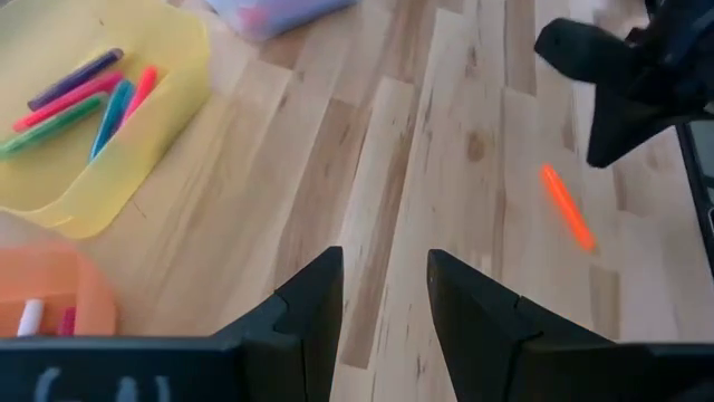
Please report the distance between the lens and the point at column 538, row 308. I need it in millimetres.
Around 70 millimetres.

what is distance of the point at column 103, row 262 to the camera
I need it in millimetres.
Around 251 millimetres.

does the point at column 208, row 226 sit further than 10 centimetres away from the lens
Yep.

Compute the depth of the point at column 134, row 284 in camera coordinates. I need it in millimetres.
Around 249 millimetres.

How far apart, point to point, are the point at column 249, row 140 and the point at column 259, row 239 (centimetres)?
Around 9.2 centimetres.

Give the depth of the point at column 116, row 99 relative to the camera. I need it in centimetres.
Around 29.4 centimetres.

